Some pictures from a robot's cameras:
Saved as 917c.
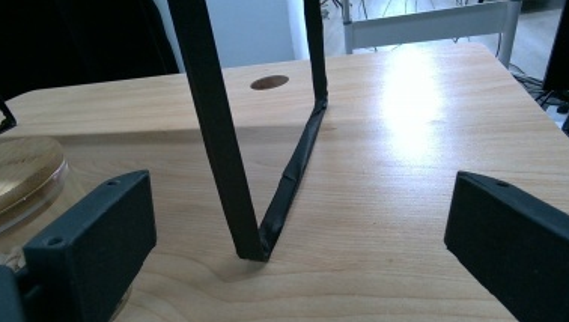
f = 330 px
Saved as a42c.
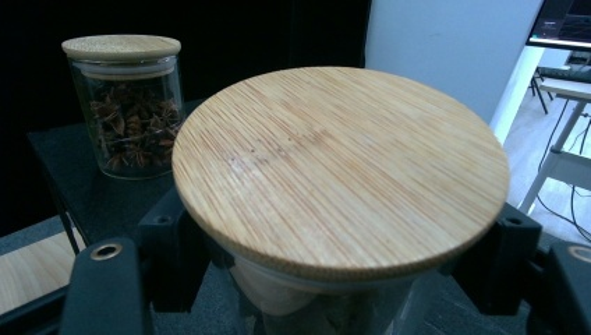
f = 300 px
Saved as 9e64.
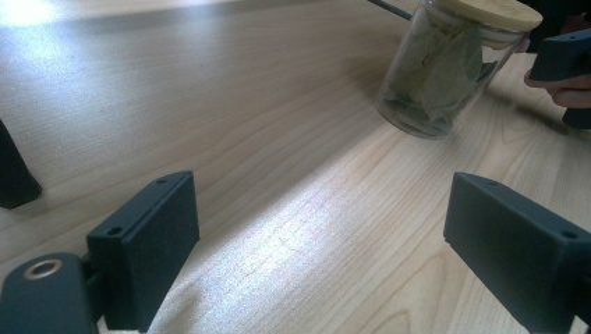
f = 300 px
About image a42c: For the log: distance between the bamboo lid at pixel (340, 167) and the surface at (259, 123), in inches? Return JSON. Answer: {"value_in": 1.1}
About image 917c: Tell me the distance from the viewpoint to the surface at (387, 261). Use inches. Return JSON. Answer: {"value_in": 6.3}
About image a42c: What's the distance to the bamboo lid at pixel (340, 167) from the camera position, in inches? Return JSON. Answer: {"value_in": 2.7}
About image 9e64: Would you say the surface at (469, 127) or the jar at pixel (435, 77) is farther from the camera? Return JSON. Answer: {"value": "surface at (469, 127)"}
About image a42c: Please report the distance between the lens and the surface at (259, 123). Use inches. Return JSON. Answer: {"value_in": 3.2}
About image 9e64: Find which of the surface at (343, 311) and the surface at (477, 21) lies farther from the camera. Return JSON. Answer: {"value": "surface at (477, 21)"}
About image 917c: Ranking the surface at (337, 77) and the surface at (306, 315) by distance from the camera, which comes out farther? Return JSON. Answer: {"value": "surface at (337, 77)"}
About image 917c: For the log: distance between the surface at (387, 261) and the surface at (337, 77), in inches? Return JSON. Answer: {"value_in": 10.7}
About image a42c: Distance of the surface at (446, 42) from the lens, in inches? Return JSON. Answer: {"value_in": 56.4}
